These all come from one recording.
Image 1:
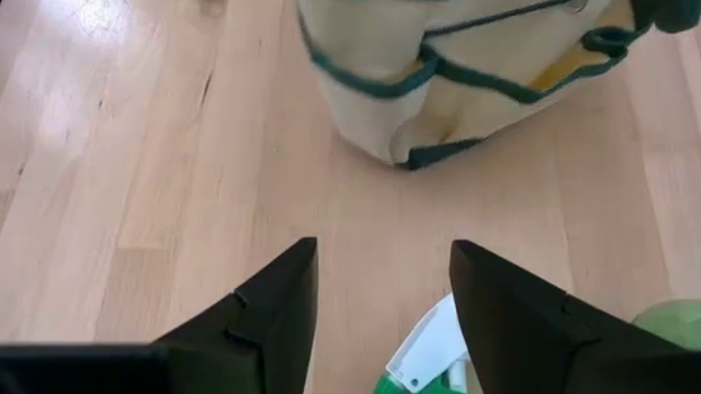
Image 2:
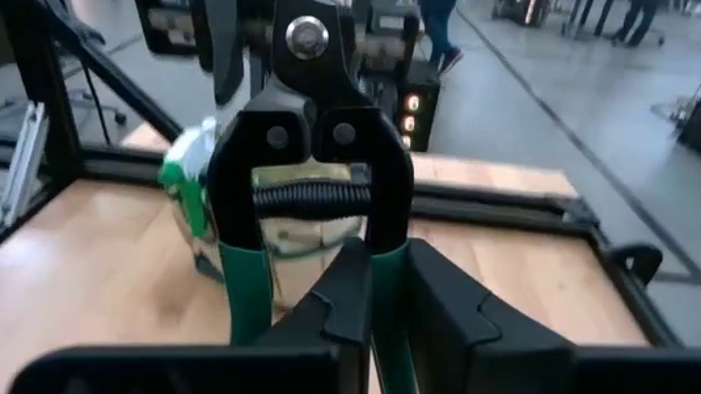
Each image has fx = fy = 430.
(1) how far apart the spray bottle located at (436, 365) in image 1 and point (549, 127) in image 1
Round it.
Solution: around 16 centimeters
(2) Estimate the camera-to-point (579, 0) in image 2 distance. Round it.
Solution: around 535 centimeters
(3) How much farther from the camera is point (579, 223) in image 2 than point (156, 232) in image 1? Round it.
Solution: 31 centimeters
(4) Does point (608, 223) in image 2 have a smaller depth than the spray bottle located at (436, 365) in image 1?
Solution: no
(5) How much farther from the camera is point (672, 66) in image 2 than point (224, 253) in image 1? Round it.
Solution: 441 centimeters
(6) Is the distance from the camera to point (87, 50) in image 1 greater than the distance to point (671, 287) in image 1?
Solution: yes
